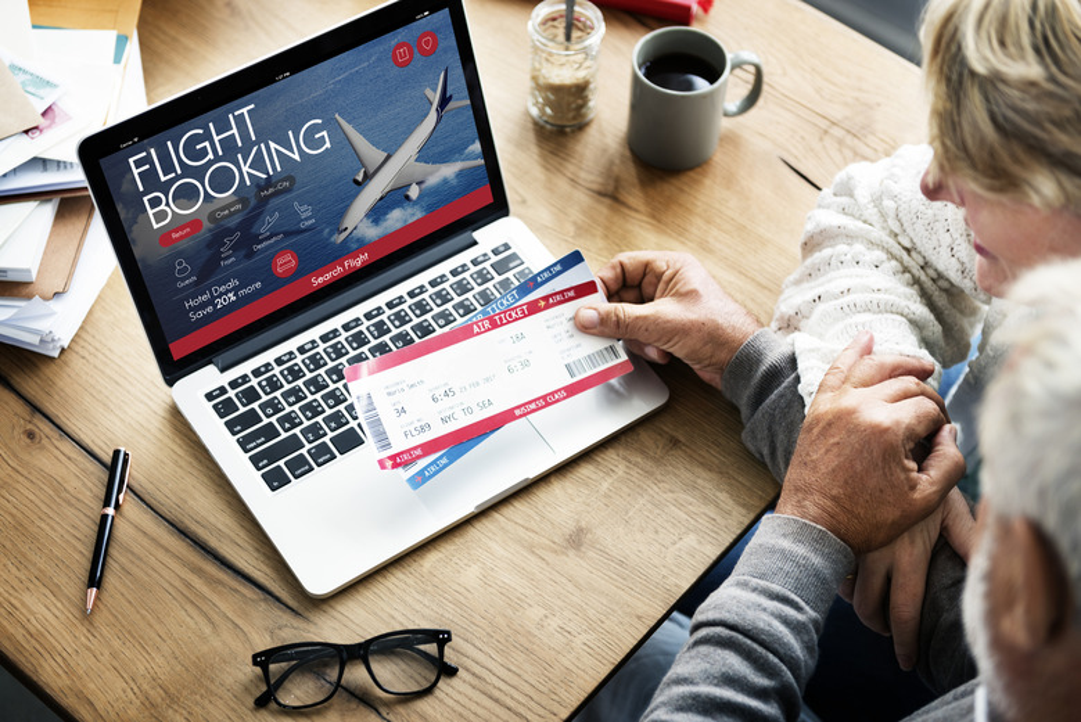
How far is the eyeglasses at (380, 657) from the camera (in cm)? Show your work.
Opposite edges: (259, 694), (458, 671)
Real size ≈ 13.5 cm
Size in the image = √((458 - 259)² + (694 - 671)²) = 200 px
Focal length ≈ 1800 px
Distance from the camera = focal length × real size / size in the image = 1800 × 13.5 / 200 = 121.5 cm
